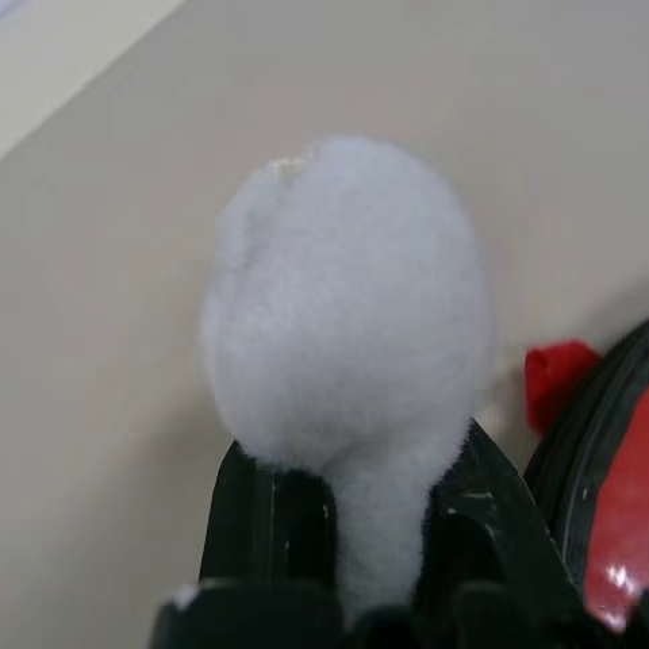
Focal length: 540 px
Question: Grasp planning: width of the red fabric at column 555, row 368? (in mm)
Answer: around 14 mm

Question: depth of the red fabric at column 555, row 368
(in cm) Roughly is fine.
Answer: around 14 cm

